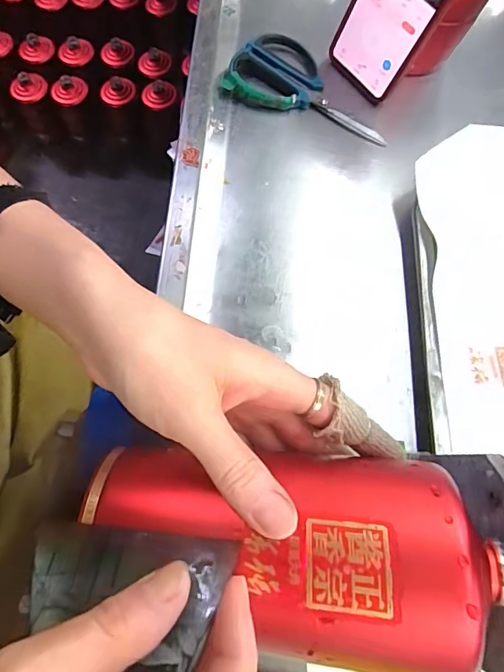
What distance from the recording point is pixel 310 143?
41.3 cm

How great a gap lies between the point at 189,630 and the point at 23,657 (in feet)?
0.184

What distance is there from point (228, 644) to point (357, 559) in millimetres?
57

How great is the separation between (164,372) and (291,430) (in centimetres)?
8.8

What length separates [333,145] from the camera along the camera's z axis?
1.355 ft

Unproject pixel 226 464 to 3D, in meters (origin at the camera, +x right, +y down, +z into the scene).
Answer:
(-0.011, 0.050, 0.194)

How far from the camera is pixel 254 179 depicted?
0.393 meters

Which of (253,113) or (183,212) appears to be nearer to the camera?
(183,212)

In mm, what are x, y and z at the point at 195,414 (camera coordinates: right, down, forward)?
(-24, 30, 189)

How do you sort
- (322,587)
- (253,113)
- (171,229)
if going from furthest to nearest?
1. (253,113)
2. (171,229)
3. (322,587)

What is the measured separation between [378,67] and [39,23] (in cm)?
103.7

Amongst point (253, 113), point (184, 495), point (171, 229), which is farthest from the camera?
point (253, 113)

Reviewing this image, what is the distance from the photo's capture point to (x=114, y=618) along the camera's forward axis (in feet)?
0.556

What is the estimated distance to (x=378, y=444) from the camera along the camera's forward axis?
24.3cm

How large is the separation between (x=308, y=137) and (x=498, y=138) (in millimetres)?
163

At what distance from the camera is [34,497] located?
0.384 meters

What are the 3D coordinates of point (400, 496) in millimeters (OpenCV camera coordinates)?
(65, 69, 219)

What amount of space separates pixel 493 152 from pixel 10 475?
495 millimetres

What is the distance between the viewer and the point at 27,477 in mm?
390

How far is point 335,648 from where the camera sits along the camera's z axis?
0.674 ft

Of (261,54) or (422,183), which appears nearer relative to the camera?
(422,183)

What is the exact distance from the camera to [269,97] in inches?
16.05

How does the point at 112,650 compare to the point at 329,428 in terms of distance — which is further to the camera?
the point at 329,428
